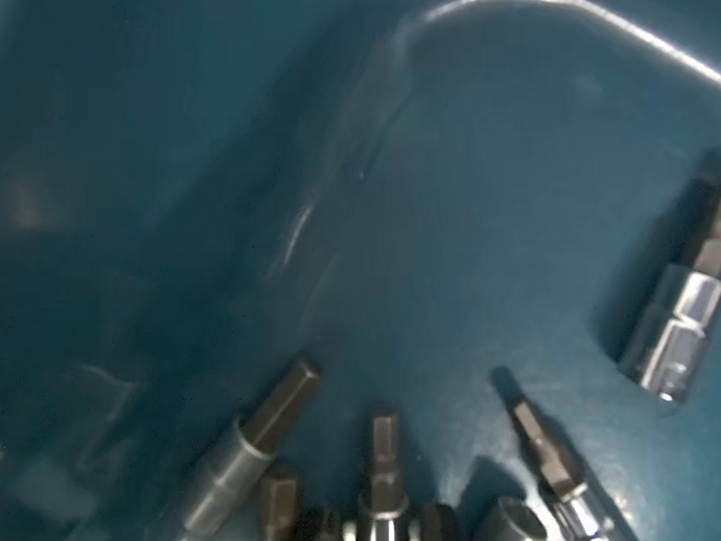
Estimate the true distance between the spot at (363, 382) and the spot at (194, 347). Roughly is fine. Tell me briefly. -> 31 mm or so.
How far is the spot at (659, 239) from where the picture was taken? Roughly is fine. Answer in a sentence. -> The depth is 88 mm.
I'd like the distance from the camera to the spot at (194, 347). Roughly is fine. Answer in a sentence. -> Its depth is about 89 mm.
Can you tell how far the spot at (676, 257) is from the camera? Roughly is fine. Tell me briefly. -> Roughly 89 mm.
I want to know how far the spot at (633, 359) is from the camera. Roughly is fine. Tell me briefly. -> Roughly 91 mm.
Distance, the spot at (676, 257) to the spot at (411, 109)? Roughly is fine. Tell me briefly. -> Around 55 mm.
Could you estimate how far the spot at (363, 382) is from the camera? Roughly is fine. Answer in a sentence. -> It's 92 mm away.
